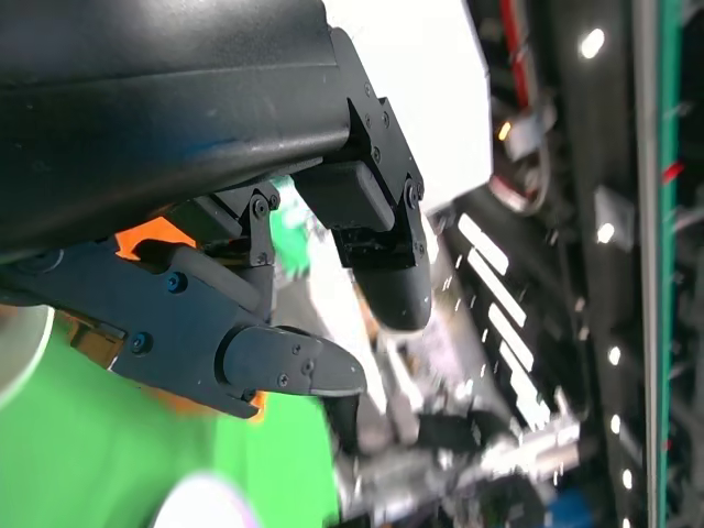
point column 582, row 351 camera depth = 18.3 feet
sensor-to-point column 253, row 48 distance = 0.2 feet
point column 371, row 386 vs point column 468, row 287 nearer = point column 371, row 386
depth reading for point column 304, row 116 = 0.3 feet
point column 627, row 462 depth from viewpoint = 18.4 feet
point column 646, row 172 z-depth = 10.0 feet
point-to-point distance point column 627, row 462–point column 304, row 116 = 23.3 feet
